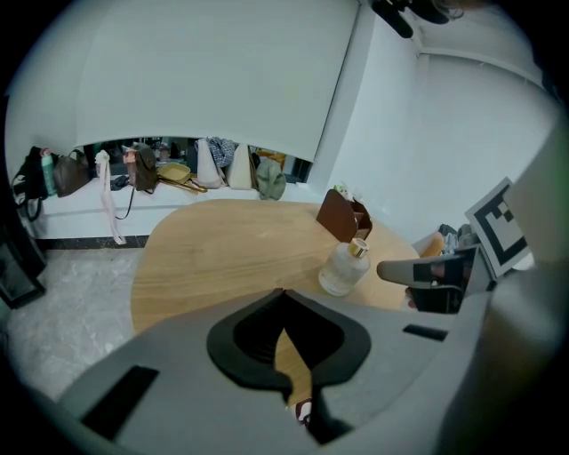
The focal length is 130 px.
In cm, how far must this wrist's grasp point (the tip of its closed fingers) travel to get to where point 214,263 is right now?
15.9

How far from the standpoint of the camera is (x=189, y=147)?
64.6 centimetres

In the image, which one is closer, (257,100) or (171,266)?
(171,266)

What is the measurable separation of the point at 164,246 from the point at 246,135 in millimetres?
801

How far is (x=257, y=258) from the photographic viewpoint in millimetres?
246

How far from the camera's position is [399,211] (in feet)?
4.298

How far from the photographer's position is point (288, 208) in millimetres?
487

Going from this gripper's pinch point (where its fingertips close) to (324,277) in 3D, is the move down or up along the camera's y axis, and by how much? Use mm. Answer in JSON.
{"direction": "down", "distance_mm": 39}

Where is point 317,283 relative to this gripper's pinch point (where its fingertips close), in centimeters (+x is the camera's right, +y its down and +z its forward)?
(5.3, 5.4, 11.7)

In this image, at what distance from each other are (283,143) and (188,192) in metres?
0.694

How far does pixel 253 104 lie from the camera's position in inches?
25.10

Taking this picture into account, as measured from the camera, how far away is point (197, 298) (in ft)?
0.492

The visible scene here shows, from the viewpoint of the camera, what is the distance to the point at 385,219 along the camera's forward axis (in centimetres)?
147.2

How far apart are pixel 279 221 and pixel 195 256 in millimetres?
238

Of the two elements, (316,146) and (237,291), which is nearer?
(237,291)

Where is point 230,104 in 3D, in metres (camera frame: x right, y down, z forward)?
(-0.303, -0.686, 0.583)

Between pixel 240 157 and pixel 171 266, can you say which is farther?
pixel 240 157

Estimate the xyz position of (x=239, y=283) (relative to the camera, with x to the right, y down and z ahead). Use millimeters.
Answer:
(-68, 91, 190)

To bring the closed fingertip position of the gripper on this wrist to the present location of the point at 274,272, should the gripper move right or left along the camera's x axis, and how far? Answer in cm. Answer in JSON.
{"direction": "left", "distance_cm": 2.5}

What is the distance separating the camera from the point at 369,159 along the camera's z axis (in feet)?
3.468

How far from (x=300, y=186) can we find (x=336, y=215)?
0.821 meters

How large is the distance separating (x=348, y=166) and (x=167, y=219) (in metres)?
1.175

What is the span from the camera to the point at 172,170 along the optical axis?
604mm

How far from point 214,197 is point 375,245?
744 mm

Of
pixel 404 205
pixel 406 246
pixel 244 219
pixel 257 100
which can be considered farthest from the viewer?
pixel 404 205

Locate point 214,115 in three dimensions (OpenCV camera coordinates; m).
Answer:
(-0.389, -0.617, 0.581)

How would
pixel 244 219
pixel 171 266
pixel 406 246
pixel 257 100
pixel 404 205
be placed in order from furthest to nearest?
pixel 404 205
pixel 257 100
pixel 406 246
pixel 244 219
pixel 171 266
